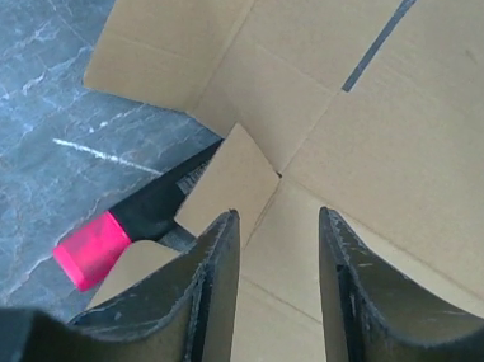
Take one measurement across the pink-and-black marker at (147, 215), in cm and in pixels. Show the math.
True size: about 2.7 cm
Edges: (132, 193), (162, 237)
Apparent size = sqrt((162 - 132)^2 + (237 - 193)^2) = 53 px
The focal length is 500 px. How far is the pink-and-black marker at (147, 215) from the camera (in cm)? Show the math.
Depth = focal length * true size / apparent size = 500 * 2.7 / 53 = 25.5 cm
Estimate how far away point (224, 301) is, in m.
0.112
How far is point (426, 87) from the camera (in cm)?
25.3
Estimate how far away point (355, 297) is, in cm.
8.5
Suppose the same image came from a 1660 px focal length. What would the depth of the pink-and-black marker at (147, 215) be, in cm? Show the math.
Depth = focal length * true size / apparent size = 1660 * 2.7 / 53 = 84.6 cm
